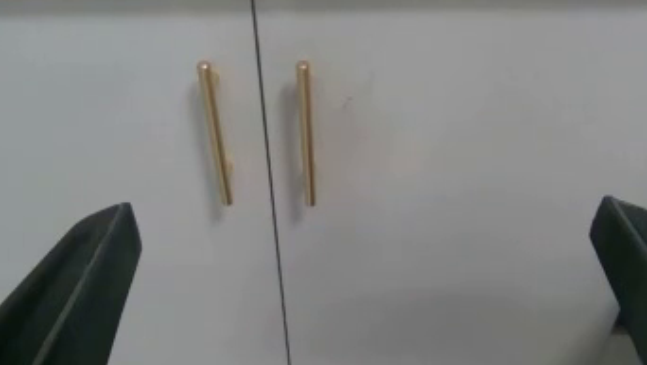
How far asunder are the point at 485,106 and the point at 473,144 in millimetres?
40

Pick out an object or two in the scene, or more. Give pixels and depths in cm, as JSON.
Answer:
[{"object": "cabinet doors", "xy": [286, 184], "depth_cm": 59.3}]

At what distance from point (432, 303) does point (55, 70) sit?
45.6cm

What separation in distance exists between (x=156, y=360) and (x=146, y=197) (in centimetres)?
27.5

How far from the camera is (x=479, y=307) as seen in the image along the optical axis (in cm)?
70.8

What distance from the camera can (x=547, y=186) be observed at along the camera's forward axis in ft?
1.951

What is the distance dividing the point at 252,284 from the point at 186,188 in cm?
14.7

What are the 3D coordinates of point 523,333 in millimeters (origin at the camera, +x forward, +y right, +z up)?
(739, 244, -185)

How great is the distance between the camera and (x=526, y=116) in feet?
1.792

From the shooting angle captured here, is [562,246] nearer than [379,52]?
No

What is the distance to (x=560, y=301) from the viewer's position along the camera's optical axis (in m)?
0.701

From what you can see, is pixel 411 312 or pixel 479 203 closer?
pixel 479 203

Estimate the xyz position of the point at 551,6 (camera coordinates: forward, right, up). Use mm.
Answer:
(484, 173, 133)

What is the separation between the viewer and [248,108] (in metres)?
0.541

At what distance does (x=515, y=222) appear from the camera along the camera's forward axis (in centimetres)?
62.5

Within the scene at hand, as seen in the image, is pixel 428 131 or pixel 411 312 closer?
pixel 428 131

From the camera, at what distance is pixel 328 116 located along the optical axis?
546mm

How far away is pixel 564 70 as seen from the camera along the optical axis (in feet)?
1.702
